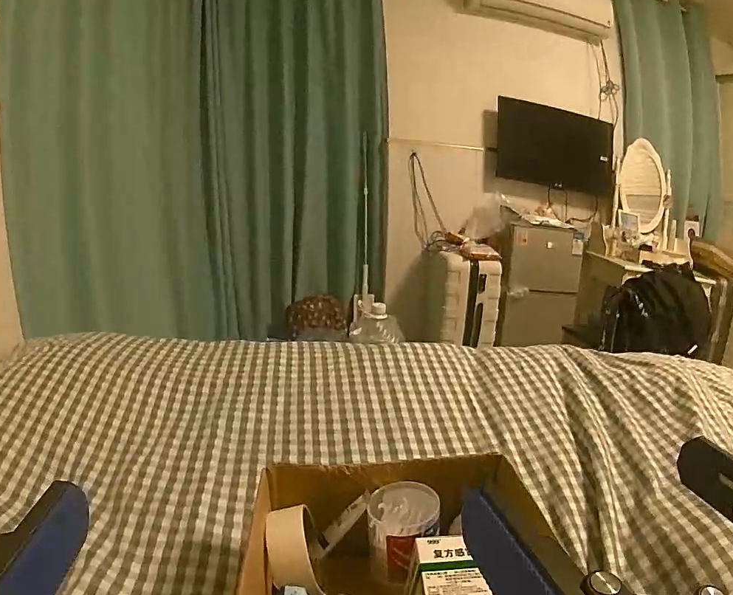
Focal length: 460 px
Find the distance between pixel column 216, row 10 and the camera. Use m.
2.01

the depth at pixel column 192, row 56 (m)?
1.97

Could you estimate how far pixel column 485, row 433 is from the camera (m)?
0.57

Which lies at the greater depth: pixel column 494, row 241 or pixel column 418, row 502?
pixel column 494, row 241

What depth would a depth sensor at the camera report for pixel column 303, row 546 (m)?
0.30

